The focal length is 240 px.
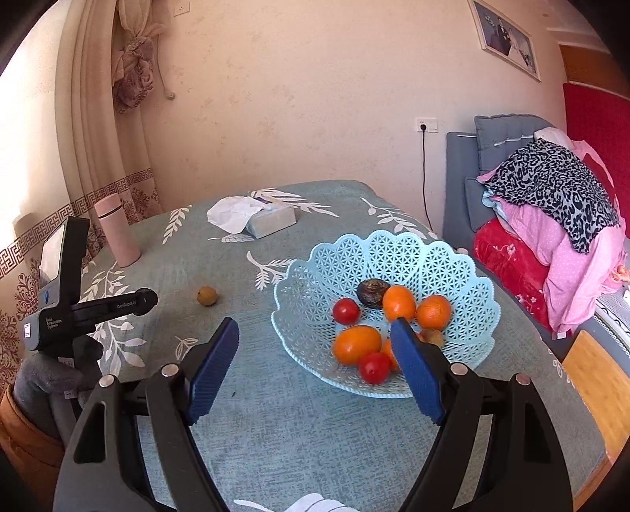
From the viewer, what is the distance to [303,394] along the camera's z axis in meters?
0.188

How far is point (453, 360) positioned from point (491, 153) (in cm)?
154.5

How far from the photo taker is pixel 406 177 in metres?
1.325

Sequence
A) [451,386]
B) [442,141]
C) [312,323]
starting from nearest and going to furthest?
[451,386], [312,323], [442,141]

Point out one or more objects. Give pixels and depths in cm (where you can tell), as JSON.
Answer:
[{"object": "small yellow-brown fruit", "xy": [207, 295], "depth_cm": 29.6}, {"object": "wooden seat", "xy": [595, 378]}, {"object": "tissue box", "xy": [272, 223], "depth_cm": 45.5}, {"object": "pink tumbler", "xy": [116, 232], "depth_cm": 39.5}, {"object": "light-blue lattice basket", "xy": [394, 252], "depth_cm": 29.6}]

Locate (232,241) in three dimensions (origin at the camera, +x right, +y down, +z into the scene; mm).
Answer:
(-153, -32, 450)

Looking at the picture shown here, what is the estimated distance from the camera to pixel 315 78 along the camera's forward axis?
964mm

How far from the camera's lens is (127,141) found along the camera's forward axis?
0.795m

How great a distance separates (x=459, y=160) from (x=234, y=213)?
56.48 inches

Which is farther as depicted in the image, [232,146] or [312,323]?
[232,146]

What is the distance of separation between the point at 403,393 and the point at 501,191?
1422 mm

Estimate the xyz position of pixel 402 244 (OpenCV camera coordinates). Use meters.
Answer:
(0.114, -0.018, 0.292)

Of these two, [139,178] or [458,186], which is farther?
[458,186]

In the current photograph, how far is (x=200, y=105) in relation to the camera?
90.8 centimetres

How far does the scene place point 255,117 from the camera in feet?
3.296

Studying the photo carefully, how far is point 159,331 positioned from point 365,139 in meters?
1.267

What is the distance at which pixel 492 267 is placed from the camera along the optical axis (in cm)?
110.6

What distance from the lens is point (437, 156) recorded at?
1.300m
